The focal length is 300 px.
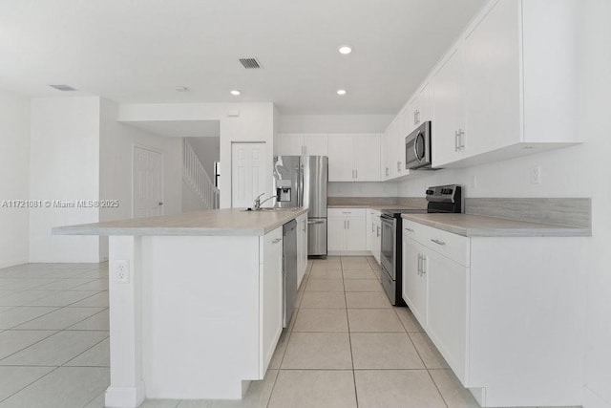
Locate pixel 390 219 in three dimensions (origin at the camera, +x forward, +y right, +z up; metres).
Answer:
(2.97, 0.84, -0.15)

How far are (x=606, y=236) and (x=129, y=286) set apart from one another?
2.29 m

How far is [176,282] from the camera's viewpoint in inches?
61.0

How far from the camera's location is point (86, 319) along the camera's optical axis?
103 inches

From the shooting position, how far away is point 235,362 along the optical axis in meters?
1.54

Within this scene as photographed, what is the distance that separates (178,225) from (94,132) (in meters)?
4.27

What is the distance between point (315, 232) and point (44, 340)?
361 centimetres

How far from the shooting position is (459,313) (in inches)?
62.6

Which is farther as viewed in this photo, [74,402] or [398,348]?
[398,348]

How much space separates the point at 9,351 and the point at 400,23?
4.00 meters

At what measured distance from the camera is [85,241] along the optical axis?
4746 millimetres

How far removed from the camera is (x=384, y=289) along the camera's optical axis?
132 inches

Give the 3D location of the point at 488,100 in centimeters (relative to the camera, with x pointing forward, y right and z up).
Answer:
(177, 107, 60)

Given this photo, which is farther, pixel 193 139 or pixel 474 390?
pixel 193 139

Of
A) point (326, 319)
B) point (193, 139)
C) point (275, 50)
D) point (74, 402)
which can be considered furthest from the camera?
point (193, 139)

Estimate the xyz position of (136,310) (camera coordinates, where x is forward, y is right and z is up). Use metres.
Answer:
(1.51, -0.85, -0.53)

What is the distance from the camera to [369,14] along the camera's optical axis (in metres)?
2.61

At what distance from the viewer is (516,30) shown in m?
1.49

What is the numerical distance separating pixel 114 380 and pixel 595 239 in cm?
246

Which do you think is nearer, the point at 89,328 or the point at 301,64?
the point at 89,328

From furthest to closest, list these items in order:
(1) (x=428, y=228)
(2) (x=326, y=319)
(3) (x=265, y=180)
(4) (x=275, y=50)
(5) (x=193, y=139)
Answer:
(5) (x=193, y=139), (3) (x=265, y=180), (4) (x=275, y=50), (2) (x=326, y=319), (1) (x=428, y=228)

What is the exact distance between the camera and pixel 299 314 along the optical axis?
2703 millimetres

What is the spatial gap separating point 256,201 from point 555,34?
2.75m
